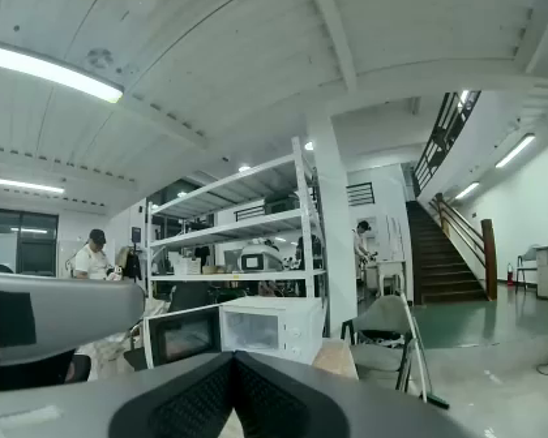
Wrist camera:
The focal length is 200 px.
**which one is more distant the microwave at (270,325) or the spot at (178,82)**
spot at (178,82)

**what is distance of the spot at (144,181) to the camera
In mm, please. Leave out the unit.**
3271

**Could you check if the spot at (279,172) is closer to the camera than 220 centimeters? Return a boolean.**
True

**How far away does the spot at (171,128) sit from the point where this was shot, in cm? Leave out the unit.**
206.8

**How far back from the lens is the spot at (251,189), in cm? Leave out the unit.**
196.9

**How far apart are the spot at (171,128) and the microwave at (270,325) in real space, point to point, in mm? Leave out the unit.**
2300

